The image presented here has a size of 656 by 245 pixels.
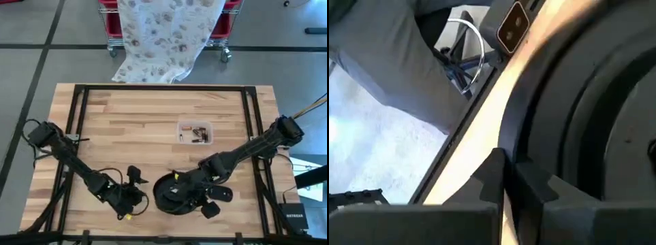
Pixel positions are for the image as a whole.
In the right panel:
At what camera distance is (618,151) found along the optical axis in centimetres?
12.5

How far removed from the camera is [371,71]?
57.1cm

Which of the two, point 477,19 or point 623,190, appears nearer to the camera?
point 623,190

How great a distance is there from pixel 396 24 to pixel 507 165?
0.620 metres

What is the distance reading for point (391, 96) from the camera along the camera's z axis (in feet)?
1.971

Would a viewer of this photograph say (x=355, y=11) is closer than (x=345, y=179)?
Yes

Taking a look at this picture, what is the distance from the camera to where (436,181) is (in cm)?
26.1

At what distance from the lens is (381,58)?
0.569m

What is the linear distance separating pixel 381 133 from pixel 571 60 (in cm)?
135.9

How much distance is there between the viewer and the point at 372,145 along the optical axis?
1284 mm

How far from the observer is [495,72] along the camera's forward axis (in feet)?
0.852

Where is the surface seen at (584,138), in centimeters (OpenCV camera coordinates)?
(5.1, 0.9, 12.3)

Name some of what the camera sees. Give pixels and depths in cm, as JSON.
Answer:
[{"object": "black casing", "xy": [622, 122], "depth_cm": 12.4}]

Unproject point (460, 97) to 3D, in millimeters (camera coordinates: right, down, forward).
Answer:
(-100, -80, 692)

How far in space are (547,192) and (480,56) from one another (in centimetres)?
122.8

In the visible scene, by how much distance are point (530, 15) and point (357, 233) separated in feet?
0.880

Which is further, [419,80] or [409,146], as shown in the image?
[409,146]

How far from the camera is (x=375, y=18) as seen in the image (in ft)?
1.828
